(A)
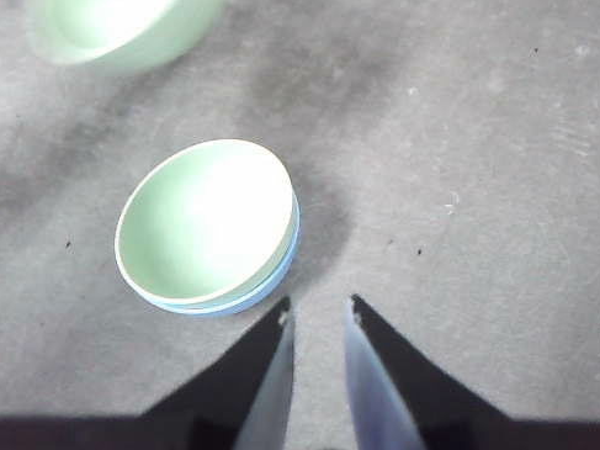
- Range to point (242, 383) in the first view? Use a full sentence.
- The range from the camera to point (242, 383) in the first view is 9.0 cm.
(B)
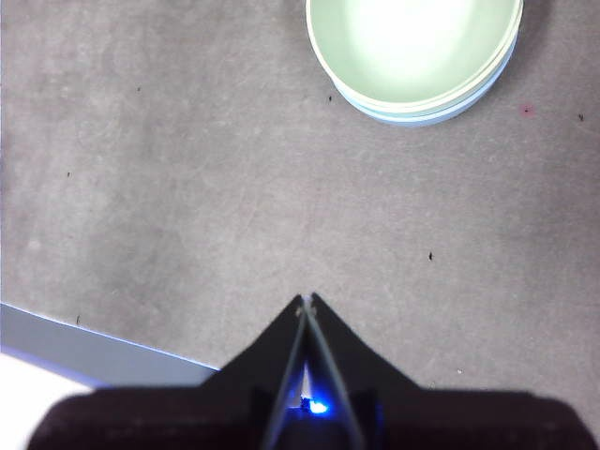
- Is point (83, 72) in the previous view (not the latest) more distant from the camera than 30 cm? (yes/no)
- yes
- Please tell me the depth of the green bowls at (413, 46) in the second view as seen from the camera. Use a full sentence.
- The distance between the lens and the green bowls at (413, 46) in the second view is 35.3 cm.
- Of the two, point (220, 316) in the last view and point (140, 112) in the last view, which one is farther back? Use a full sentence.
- Between point (220, 316) in the last view and point (140, 112) in the last view, the one lying at greater depth is point (140, 112) in the last view.
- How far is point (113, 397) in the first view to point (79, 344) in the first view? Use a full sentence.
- Measured in 3D, the distance from point (113, 397) in the first view to point (79, 344) in the first view is 5.5 cm.
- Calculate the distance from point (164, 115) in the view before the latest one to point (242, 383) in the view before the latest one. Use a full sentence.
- As the crow flies, point (164, 115) in the view before the latest one to point (242, 383) in the view before the latest one is 49.6 cm.
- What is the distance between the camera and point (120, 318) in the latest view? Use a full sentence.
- The camera is separated from point (120, 318) in the latest view by 41.4 cm.
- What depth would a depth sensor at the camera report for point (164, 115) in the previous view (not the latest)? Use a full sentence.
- The z-distance from the camera to point (164, 115) in the previous view (not the latest) is 55.1 cm.
